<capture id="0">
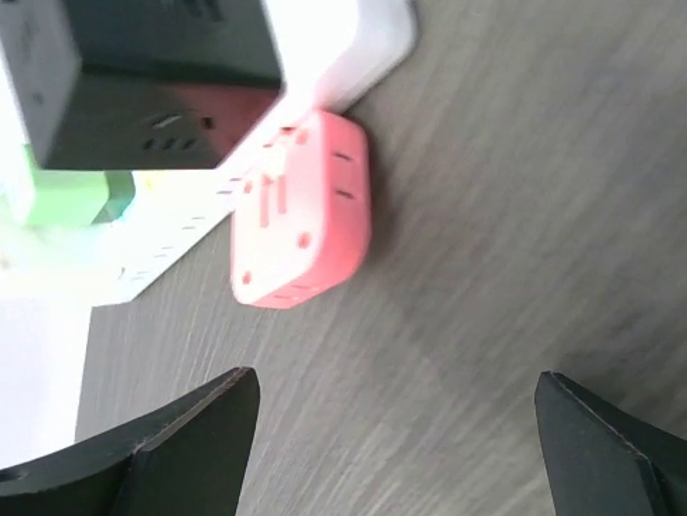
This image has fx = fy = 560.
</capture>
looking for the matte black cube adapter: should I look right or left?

left

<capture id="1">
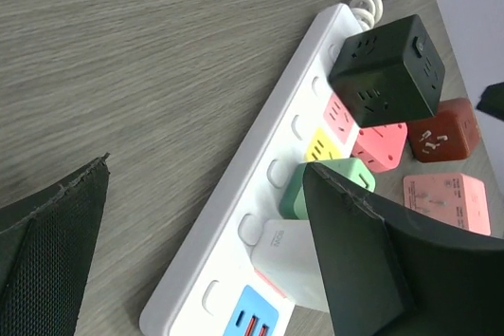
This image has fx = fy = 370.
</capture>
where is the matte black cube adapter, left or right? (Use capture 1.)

right

